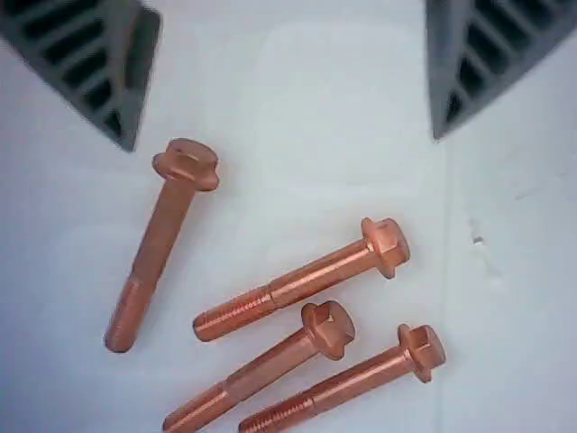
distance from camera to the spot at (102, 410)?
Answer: That's 23.6 centimeters.
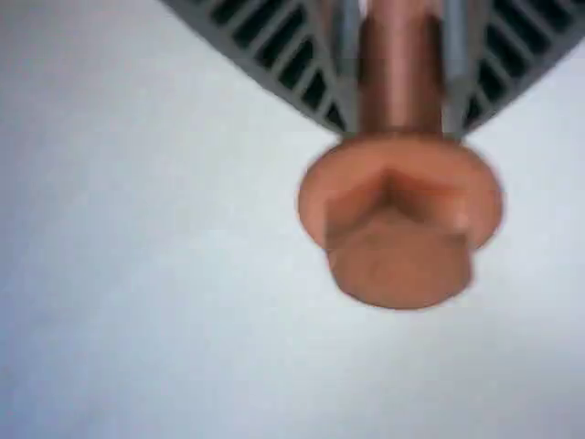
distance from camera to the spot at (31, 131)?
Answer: That's 16.1 centimeters.
